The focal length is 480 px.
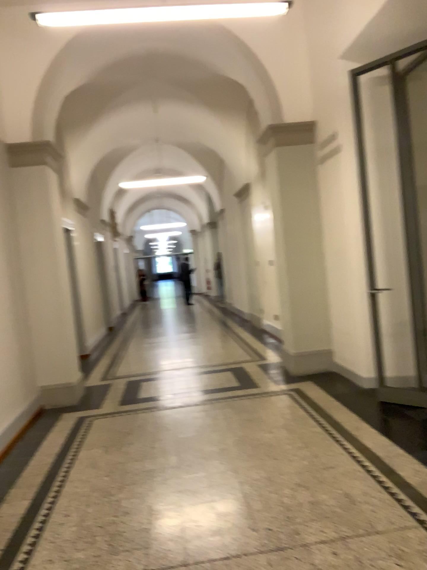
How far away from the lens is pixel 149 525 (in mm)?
2744

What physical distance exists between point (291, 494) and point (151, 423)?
1992mm

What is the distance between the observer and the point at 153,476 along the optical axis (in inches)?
133

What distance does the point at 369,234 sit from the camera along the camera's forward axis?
178 inches

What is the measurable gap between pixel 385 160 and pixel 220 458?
125 inches

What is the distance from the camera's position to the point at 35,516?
117 inches

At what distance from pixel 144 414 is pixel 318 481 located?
2.28 metres

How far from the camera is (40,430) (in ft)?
15.2

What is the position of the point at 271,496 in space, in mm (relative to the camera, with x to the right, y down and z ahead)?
(348, 1299, 2926)

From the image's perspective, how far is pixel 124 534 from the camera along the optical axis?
2.67 metres

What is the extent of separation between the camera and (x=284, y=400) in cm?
488

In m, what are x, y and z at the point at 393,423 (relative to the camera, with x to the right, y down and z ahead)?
(1.47, 1.15, 3.94)

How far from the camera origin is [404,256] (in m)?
4.64

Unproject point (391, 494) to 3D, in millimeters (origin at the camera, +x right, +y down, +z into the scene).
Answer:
(1044, 1243, 2828)

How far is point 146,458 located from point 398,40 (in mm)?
3995

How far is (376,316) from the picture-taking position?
4.64 metres
